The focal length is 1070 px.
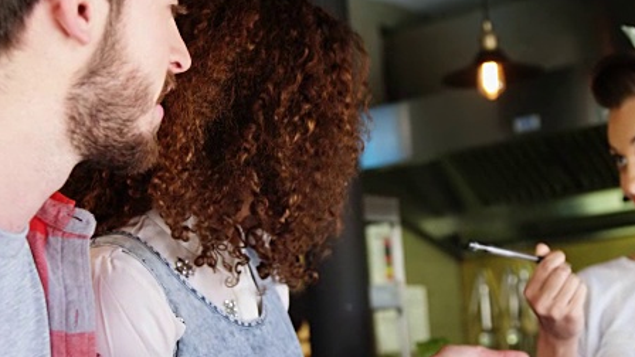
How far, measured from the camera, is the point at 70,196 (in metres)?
1.61

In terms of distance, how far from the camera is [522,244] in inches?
220

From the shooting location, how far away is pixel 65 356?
1175 mm

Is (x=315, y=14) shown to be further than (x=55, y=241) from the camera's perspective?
Yes

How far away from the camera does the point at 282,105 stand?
5.05 feet

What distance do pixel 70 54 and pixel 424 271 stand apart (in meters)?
4.84

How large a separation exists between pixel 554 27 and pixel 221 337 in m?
3.92

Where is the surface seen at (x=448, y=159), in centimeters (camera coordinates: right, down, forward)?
(66, -10, 538)

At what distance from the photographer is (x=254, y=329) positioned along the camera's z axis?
1.50m

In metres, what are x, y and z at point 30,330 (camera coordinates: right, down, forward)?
(-0.30, 0.16, 1.14)

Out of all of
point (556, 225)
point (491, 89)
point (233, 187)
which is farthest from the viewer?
point (556, 225)

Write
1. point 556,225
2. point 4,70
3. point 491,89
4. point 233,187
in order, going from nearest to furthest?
point 4,70 < point 233,187 < point 491,89 < point 556,225

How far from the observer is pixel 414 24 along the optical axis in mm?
5940

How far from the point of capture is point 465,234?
19.0 ft

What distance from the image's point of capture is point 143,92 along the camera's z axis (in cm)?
117

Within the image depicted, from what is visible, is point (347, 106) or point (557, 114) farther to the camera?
point (557, 114)

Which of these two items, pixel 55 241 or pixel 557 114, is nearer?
pixel 55 241

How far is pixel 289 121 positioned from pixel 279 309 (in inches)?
11.7

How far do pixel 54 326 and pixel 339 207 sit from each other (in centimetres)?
66

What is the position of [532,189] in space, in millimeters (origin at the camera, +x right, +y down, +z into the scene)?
(1087, 53, 5394)

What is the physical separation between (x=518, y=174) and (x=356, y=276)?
1.82m

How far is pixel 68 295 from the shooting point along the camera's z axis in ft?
3.92

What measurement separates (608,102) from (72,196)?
3.92ft
